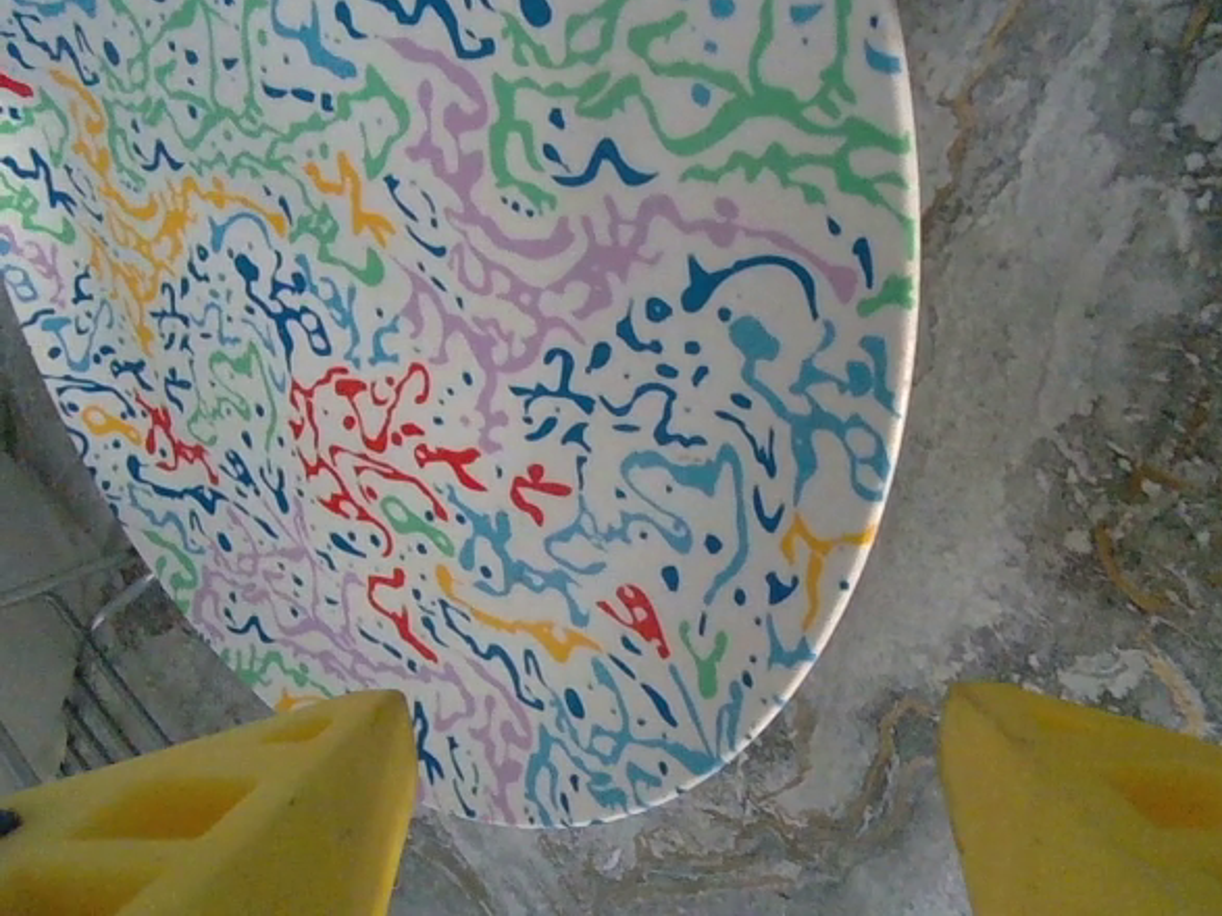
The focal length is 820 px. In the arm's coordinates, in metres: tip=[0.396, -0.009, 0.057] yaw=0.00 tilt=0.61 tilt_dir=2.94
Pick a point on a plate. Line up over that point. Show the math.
Plate: at (461, 261)
Spot straight below the gripper: (793, 606)
Gap right in the image ≈ -0.067 m
Gap up in the image ≈ 0.044 m
Image right, in the arm's axes = (cos(yaw), sin(yaw)) = (cos(0.00), sin(0.00)) = (1.000, 0.000)
Image up, in the arm's axes = (-sin(yaw), cos(yaw)) = (0.000, 1.000)
Move = gap right × image right + gap up × image up = -0.067 × (1.000, 0.000) + 0.044 × (0.000, 1.000) = (-0.067, 0.044) m
Goal = tip + move = (0.396, -0.009) + (-0.067, 0.044) = (0.329, 0.035) m
Length of the move = √((-0.067)² + 0.044²) = 0.080 m
Lined up before moving (within 0.02 m)? 0.080 ≥ 0.02, so no
